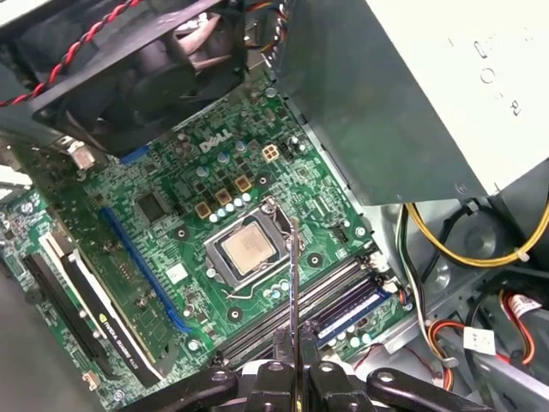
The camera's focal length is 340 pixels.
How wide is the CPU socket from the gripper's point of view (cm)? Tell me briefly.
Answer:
Just about 6.5 centimeters.
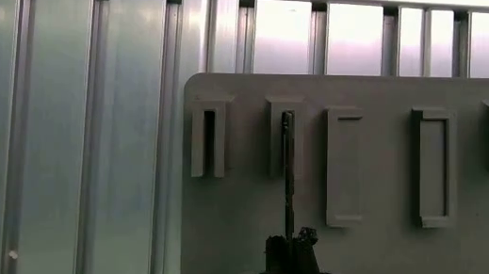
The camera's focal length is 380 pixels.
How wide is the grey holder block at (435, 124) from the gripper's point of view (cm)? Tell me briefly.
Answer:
Just about 2.0 centimeters.
